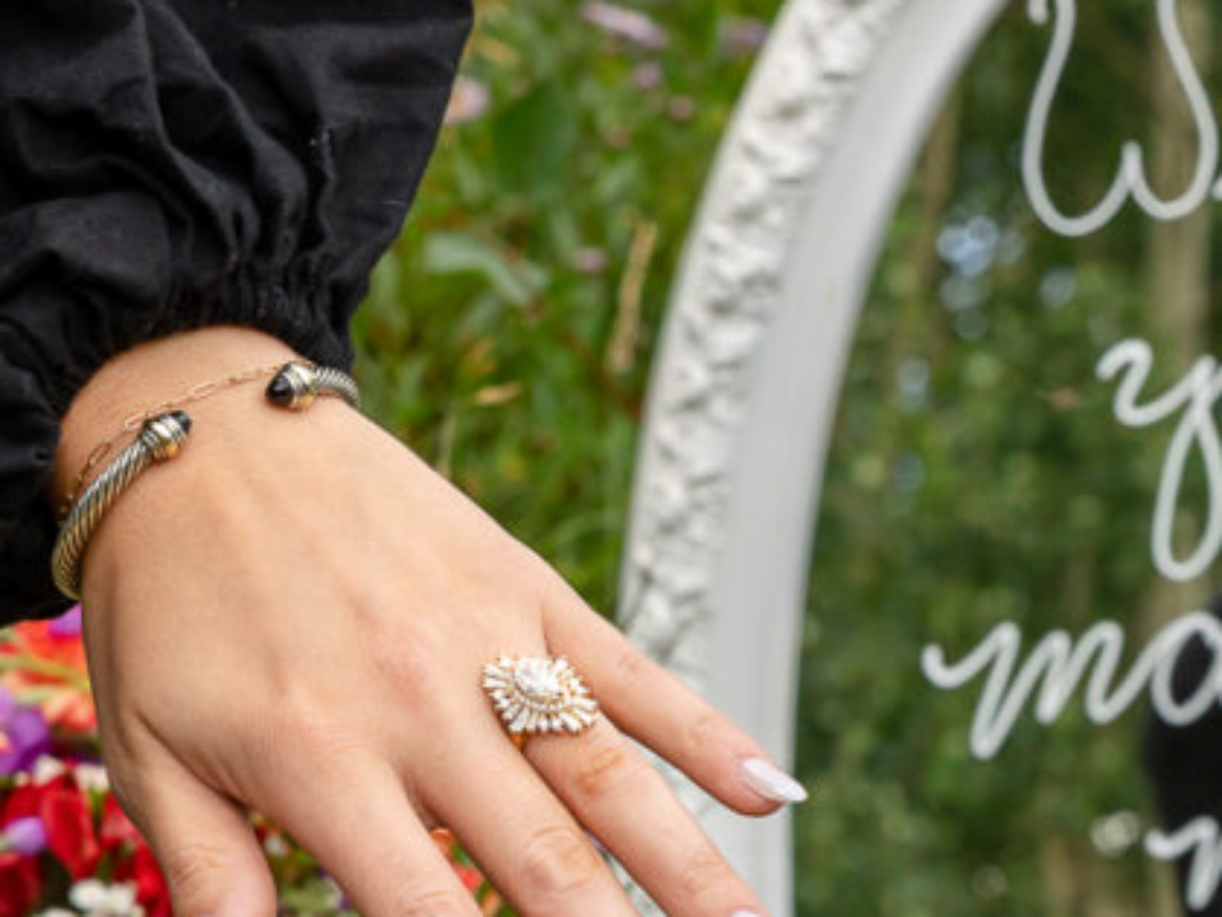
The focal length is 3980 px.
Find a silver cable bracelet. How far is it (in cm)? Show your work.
Position in the image: (167, 446)
Edges: (50, 548), (330, 365)
Size in pixels = sqrt((330 - 50)**2 + (548 - 365)**2) = 334 px
True size ~ 7.1 cm
Depth = focal length * true size / size in pixels = 3980 * 7.1 / 334 = 84.6 cm
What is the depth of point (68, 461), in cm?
86.7
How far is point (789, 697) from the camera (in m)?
1.334
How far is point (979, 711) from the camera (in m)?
1.383
